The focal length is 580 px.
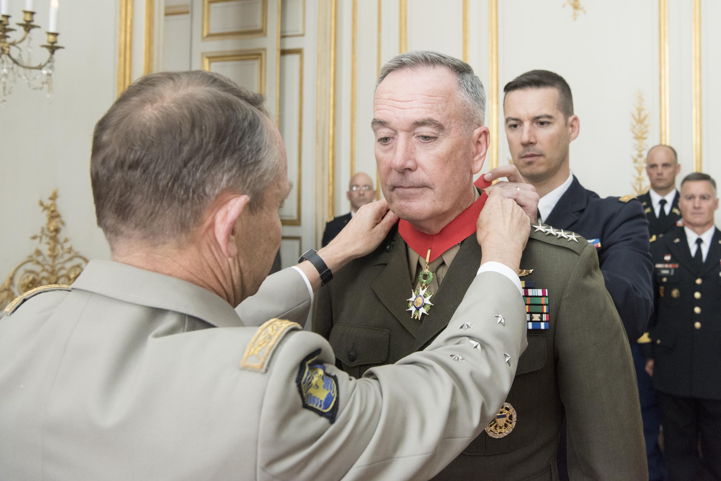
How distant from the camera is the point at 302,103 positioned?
5355 millimetres

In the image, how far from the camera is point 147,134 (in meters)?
0.86

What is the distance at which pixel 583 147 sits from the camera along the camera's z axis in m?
4.62

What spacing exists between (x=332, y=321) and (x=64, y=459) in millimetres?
965

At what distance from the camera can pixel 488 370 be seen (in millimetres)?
955

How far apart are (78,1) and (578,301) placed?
2.83 m

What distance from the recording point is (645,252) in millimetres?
2014

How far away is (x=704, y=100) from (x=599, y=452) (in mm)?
4066

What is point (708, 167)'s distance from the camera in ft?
14.6

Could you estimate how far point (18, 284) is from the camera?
2.68 metres

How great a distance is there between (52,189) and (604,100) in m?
3.94

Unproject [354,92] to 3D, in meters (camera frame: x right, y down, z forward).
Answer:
(-0.05, -1.34, 5.30)

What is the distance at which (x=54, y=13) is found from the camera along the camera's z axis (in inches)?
94.8

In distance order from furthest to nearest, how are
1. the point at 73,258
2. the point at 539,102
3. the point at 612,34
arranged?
the point at 612,34, the point at 73,258, the point at 539,102

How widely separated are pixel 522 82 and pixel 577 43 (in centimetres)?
275

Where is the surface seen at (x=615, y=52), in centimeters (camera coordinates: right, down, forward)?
(200, -148, 459)

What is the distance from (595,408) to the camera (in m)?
1.31

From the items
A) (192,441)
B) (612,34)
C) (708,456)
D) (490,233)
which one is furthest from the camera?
(612,34)

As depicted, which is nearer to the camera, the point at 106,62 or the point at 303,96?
the point at 106,62

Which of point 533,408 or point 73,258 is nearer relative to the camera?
point 533,408

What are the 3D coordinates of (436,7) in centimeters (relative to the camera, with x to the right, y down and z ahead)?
(66, -203, 508)

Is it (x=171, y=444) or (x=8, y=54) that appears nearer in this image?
(x=171, y=444)

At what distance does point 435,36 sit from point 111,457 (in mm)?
4906
